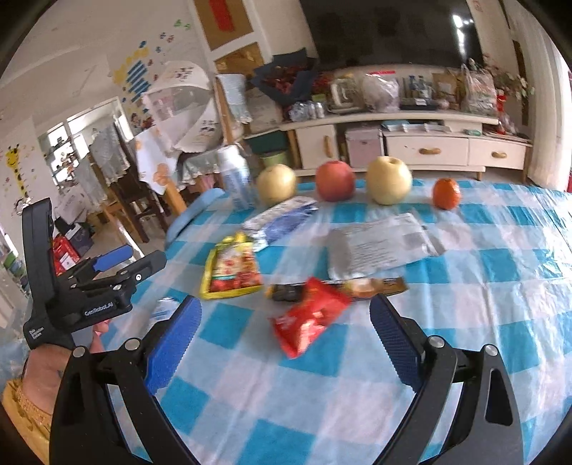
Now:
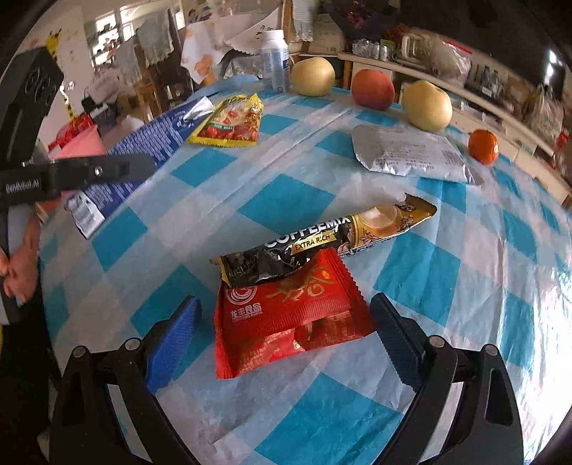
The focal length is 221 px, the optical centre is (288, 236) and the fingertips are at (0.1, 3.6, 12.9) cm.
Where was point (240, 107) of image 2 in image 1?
[234, 254]
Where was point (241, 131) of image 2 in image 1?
[245, 278]
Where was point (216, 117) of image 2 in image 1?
[216, 270]
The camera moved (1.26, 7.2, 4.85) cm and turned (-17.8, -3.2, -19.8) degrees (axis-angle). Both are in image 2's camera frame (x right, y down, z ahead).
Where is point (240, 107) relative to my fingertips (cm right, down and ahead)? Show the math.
Match in image 1: (234, 254)
Lens distortion: too large to triangulate
Estimated depth ≈ 23.0 cm
Right of the camera ≈ -5.7 cm
Down from the camera ≈ -15.6 cm
Offset = (right, down, depth) − fingertips = (-5.7, -15.6, 23.0) − (0.1, 3.6, 12.9) = (-5.8, -19.2, 10.1) cm
Between the fingers? no
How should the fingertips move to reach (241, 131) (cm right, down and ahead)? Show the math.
Match in image 1: (245, 278)
Lens distortion: too large to triangulate
Estimated depth ≈ 22.9 cm
Right of the camera ≈ -5.4 cm
Down from the camera ≈ -12.2 cm
Offset = (right, down, depth) − fingertips = (-5.4, -12.2, 22.9) − (0.1, 3.6, 12.9) = (-5.5, -15.8, 10.0) cm
Between the fingers? no
